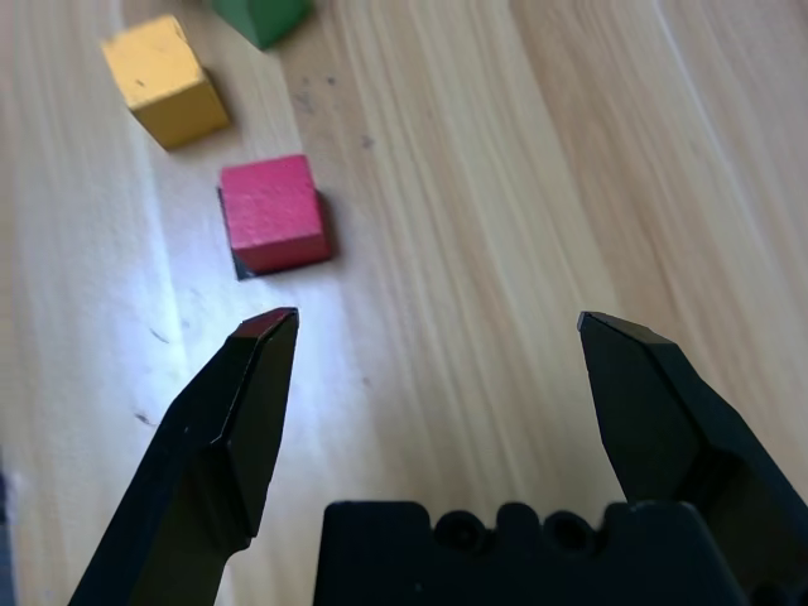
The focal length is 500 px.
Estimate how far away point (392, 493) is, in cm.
23.1
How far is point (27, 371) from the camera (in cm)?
23.5
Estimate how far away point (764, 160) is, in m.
0.278
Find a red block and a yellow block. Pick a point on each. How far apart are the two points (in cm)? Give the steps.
Red block: at (272, 211), depth ≈ 21.9 cm
Yellow block: at (164, 78), depth ≈ 23.2 cm
Gap across the image ≈ 8.5 cm
Depth gap = 23.2 - 21.9 = 1.3 cm
Distance = sqrt(gap across the image^2 + depth gap^2) = sqrt(8.5^2 + 1.3^2) = 8.6 cm
